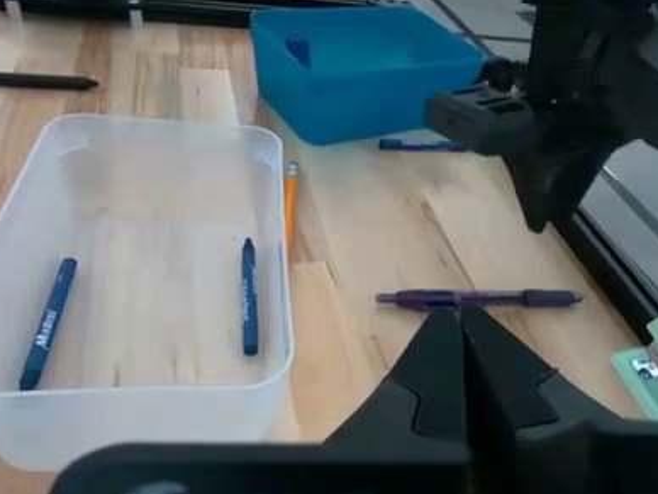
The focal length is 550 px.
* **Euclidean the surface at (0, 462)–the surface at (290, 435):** 4.8 in
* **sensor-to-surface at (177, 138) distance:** 13.3 in
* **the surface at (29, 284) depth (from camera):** 11.3 in
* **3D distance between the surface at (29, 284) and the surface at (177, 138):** 4.5 in
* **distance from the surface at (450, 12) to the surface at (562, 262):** 131.0 in
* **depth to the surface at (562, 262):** 15.3 in
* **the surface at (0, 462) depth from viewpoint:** 9.6 in
